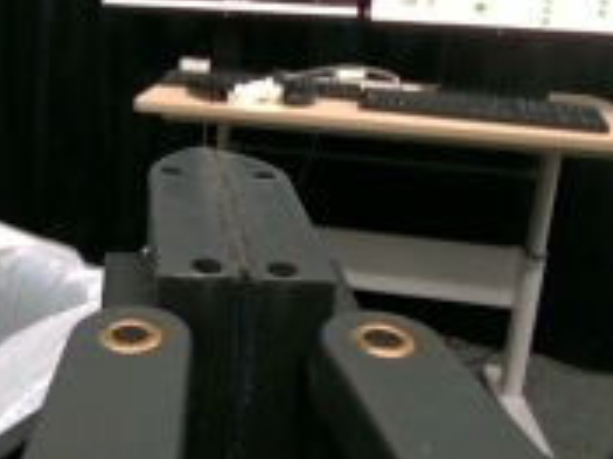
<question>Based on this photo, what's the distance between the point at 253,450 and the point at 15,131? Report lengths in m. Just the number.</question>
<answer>2.117</answer>
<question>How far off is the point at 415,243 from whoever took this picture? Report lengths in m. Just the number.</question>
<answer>1.916</answer>
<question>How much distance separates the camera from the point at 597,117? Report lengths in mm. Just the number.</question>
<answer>1567</answer>
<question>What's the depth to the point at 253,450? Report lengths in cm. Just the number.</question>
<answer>8.3</answer>
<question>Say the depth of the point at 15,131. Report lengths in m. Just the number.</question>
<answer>2.019</answer>
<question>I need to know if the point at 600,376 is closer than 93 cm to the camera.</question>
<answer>No</answer>
